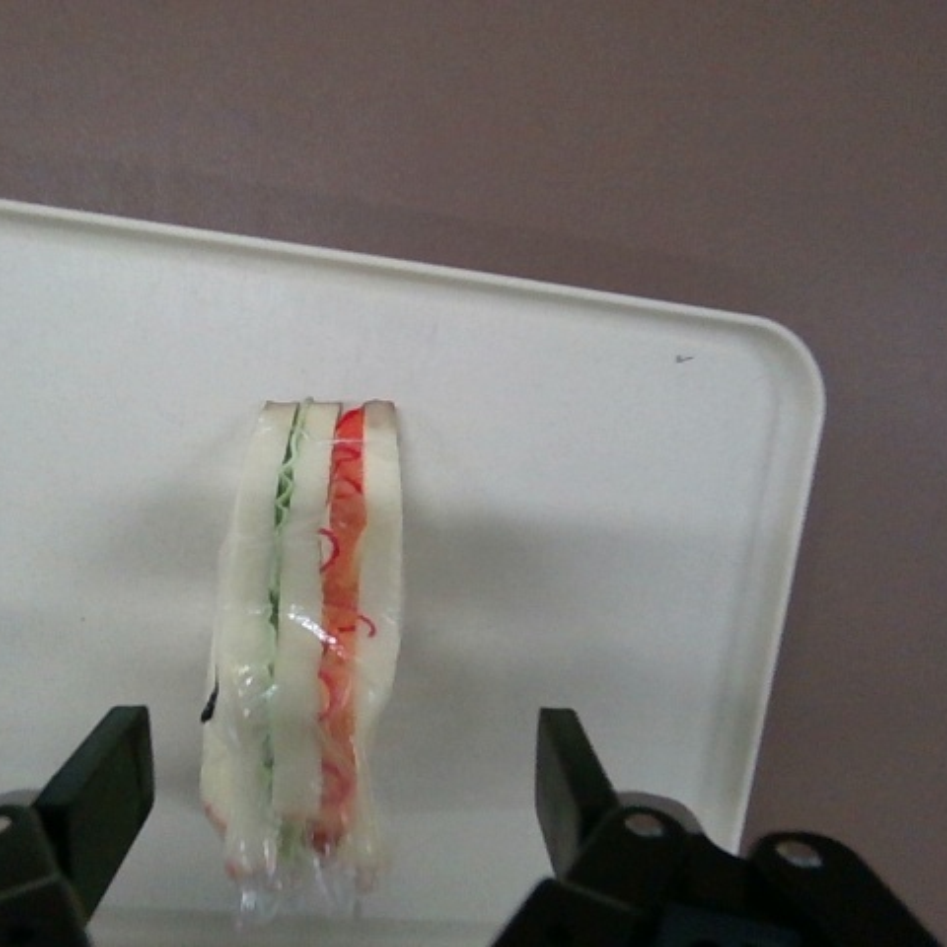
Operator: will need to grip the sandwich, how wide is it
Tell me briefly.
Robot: Around 5.0 cm across.
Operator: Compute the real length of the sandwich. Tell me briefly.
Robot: Around 14.9 cm long.
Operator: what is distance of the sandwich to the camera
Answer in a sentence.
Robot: It's roughly 19.9 cm from the lens.
